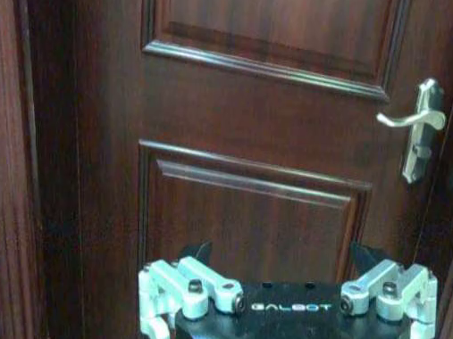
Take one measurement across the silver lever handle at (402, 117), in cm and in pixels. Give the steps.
Actual size ≈ 11.7 cm
Endpoints: (376, 116), (445, 120)
Apparent size = sqrt((445 - 376)^2 + (120 - 116)^2) = 69 px
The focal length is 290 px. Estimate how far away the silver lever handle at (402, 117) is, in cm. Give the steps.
Depth = focal length * actual size / apparent size = 290 * 11.7 / 69 = 49.2 cm
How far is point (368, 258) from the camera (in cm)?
17.0
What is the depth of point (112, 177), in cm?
56.4
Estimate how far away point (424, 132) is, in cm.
52.7
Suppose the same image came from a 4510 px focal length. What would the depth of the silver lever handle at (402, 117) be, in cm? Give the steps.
Depth = focal length * actual size / apparent size = 4510 * 11.7 / 69 = 764.7 cm
